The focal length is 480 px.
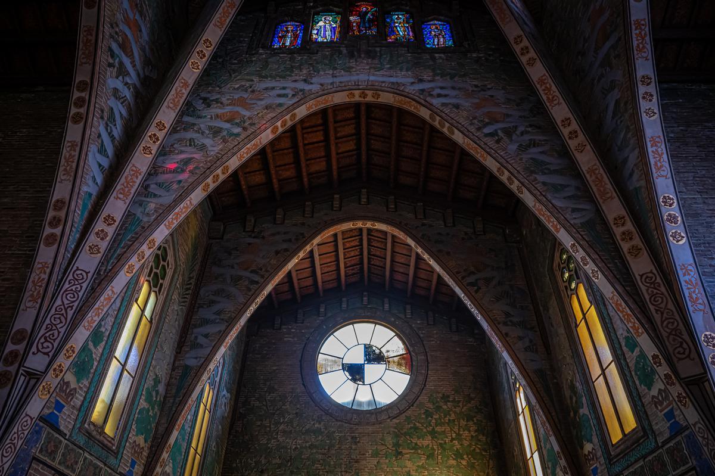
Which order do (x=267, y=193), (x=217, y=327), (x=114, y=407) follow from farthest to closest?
(x=267, y=193)
(x=217, y=327)
(x=114, y=407)

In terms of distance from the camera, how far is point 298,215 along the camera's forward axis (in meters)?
12.5

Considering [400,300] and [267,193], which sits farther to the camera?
[400,300]

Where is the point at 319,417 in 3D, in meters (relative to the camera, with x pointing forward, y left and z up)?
(14.10, 1.10, -5.23)

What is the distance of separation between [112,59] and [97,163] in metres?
1.64

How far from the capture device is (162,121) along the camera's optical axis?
25.4ft

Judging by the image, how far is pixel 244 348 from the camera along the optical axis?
1526 centimetres

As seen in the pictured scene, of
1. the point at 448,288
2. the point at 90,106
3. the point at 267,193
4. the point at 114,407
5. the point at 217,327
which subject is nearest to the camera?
the point at 90,106

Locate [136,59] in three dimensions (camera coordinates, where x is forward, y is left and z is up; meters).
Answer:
(7.87, 3.59, 2.91)

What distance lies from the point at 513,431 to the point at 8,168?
1249 cm

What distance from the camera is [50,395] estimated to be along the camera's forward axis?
19.4 ft

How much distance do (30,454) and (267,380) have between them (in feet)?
29.1

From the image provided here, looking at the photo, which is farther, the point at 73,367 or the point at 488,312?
the point at 488,312

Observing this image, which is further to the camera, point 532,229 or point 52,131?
point 532,229

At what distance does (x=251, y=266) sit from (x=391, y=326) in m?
6.04

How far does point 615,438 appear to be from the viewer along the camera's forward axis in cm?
778

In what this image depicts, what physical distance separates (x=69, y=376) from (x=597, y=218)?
8.14 metres

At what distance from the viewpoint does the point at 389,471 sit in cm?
1316

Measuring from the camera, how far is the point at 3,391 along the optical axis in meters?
5.46

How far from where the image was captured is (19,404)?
550 cm

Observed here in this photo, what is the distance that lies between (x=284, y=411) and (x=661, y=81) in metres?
12.3

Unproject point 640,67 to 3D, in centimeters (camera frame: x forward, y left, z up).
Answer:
(687, -402, 242)

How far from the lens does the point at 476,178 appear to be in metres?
11.8
